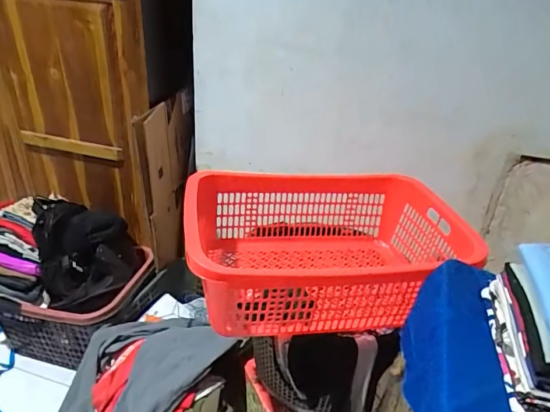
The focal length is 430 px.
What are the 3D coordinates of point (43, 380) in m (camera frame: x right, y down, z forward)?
(-0.858, 0.648, 1.585)

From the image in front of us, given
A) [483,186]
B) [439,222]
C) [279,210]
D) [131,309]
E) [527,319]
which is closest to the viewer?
[527,319]

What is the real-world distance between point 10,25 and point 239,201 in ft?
3.984

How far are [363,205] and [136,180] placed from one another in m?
0.906

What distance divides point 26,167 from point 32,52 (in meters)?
0.465

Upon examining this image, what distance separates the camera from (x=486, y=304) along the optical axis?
0.748 metres

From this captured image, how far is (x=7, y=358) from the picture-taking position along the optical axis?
1609mm

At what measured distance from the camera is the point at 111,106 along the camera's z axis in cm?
158.4

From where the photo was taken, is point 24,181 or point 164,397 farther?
point 24,181

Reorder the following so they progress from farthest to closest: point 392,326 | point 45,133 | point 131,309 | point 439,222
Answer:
point 45,133 → point 131,309 → point 439,222 → point 392,326

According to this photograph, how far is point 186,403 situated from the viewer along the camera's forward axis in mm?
1097

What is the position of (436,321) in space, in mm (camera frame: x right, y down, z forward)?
(276, 197, 729)

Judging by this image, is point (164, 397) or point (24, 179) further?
point (24, 179)

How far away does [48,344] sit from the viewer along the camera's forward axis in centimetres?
153.1

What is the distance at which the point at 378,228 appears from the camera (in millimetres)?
1281

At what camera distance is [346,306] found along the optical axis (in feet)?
2.873

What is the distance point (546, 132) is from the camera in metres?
1.217

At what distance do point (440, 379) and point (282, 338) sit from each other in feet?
1.198

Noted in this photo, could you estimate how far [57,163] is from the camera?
1672mm

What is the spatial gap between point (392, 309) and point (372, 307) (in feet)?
0.168

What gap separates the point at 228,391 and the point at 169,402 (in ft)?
0.589

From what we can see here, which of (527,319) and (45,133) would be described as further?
(45,133)

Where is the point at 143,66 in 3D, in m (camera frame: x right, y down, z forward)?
(-0.502, -0.536, 1.632)
